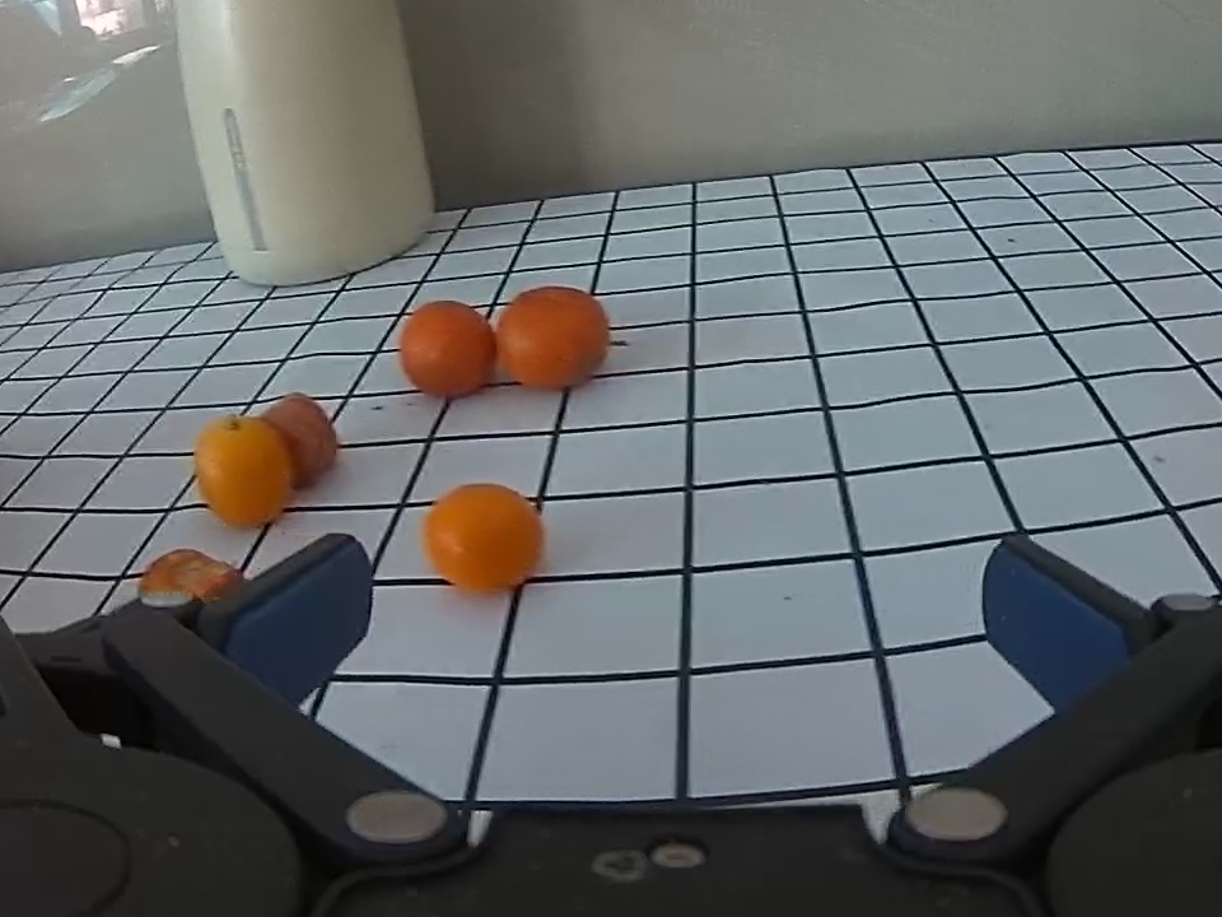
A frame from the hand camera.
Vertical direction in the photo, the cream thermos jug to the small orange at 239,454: down.
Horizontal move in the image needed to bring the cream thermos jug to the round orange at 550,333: right.
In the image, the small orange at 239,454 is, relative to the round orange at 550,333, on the left.
